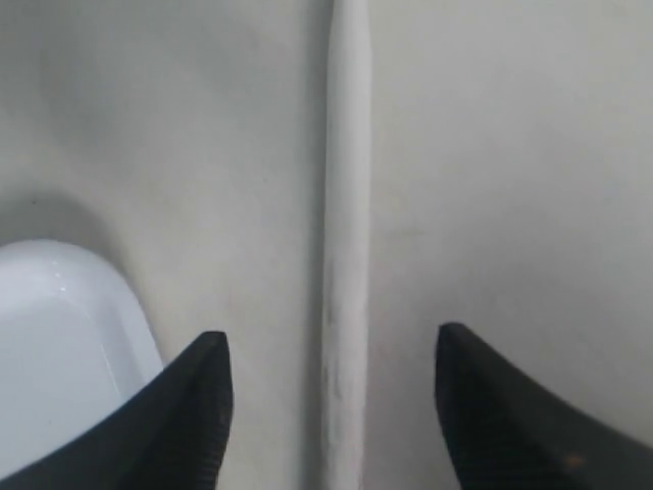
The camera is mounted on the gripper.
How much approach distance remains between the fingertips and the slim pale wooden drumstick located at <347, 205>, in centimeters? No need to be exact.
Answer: 6
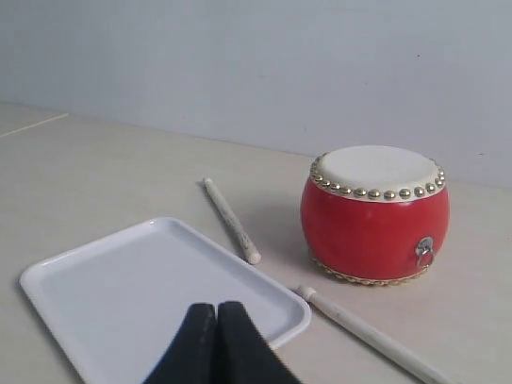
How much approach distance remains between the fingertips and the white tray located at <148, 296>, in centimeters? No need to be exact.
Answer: 30
